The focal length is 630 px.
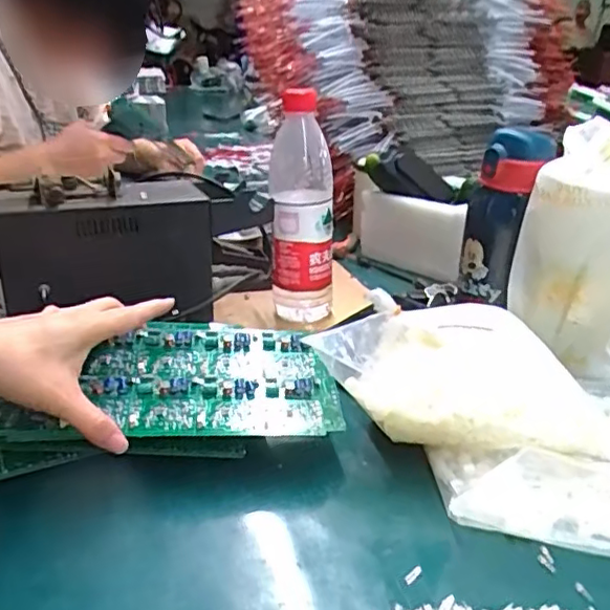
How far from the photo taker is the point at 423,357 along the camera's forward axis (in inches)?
18.21

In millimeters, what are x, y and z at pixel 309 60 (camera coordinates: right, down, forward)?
(8, -392, 1009)

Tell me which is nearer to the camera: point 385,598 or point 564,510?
point 385,598

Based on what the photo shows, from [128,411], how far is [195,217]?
0.694 ft

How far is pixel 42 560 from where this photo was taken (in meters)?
0.37

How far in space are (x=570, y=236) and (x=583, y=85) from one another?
0.63 m

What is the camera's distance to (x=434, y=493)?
43.2 centimetres

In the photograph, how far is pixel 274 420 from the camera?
1.454ft

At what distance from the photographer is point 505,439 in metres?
0.43

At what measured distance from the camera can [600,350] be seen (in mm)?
535

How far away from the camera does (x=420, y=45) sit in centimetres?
94.4

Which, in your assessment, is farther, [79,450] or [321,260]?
[321,260]

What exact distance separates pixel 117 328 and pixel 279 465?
0.15m

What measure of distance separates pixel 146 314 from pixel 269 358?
0.329 ft

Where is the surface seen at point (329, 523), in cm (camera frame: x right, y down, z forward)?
(1.6, 14.1, 40.7)

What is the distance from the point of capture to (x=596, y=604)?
354 mm

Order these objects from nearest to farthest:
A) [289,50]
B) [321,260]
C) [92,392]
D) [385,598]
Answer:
[385,598] → [92,392] → [321,260] → [289,50]

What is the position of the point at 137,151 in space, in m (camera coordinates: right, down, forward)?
(-0.301, -0.276, 1.134)

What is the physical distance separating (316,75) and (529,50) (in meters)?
0.33

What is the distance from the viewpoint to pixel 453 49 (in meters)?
0.97

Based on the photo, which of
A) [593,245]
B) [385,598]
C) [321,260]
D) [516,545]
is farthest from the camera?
[321,260]

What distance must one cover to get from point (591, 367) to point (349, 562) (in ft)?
0.96

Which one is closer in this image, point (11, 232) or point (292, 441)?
point (292, 441)
